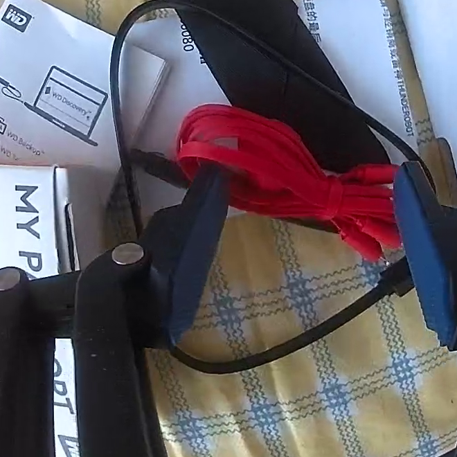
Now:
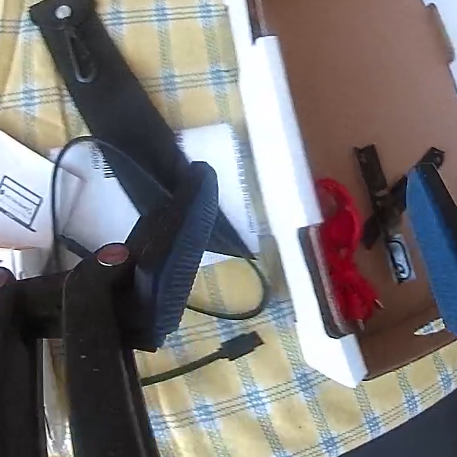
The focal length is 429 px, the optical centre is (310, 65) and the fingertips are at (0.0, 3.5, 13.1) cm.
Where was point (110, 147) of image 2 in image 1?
[208, 14]
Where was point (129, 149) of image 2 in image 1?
[234, 17]
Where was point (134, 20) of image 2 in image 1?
out of view
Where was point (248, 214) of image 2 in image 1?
[404, 110]
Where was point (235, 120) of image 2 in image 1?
out of view
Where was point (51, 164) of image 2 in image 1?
[114, 40]
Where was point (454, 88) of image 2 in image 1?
out of view
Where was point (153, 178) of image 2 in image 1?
[275, 55]
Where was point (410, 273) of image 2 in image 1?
out of view
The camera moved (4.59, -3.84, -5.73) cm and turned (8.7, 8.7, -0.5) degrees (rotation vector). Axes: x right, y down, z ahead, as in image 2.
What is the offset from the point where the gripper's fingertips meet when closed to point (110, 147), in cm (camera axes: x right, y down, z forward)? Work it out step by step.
In image 1: (208, 14)
Lens distortion: too large to triangulate
Estimated depth ≈ 20.3 cm
Right of the camera ≈ -10.4 cm
Down from the camera ≈ 4.3 cm
Offset = (right, down, depth) - fingertips = (-10.4, 4.3, 20.3) - (0.0, 3.5, 13.1) = (-10.4, 0.8, 7.2) cm
Would the fingertips close on that exact spot? no
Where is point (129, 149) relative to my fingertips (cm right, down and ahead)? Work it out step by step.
In image 1: (234, 17)
Lens distortion: too large to triangulate
Estimated depth ≈ 20.7 cm
Right of the camera ≈ -9.5 cm
Down from the camera ≈ 4.4 cm
Offset = (right, down, depth) - fingertips = (-9.5, 4.4, 20.7) - (0.0, 3.5, 13.1) = (-9.5, 0.9, 7.6) cm
Would the fingertips close on that exact spot? no
